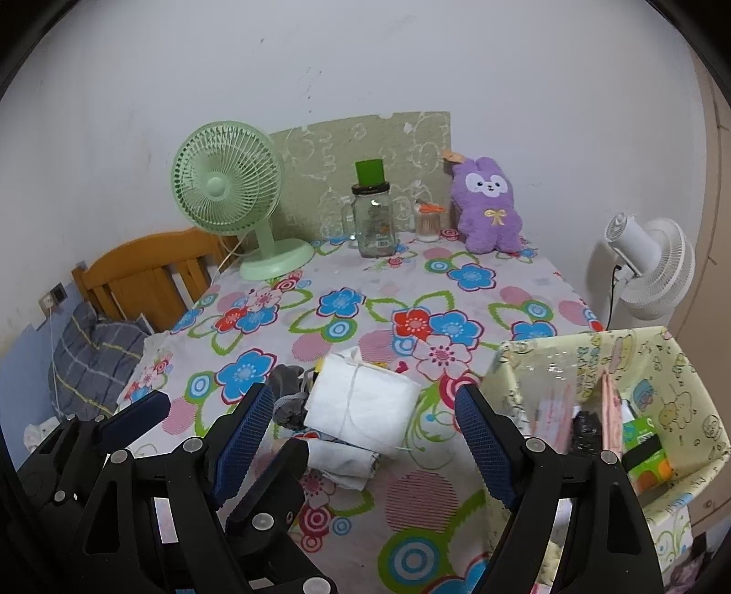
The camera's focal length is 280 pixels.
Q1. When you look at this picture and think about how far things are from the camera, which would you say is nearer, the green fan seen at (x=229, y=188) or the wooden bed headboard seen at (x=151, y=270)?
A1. The green fan.

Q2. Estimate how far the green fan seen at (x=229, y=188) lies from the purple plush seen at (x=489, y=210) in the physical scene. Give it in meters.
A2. About 0.466 m.

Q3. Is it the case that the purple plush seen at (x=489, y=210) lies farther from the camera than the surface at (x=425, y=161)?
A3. Nope.

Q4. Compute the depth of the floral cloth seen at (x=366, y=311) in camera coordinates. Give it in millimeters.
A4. About 399 mm.

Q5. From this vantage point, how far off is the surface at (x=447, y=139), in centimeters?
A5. About 51.0 cm.

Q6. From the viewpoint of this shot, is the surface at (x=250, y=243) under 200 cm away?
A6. Yep.

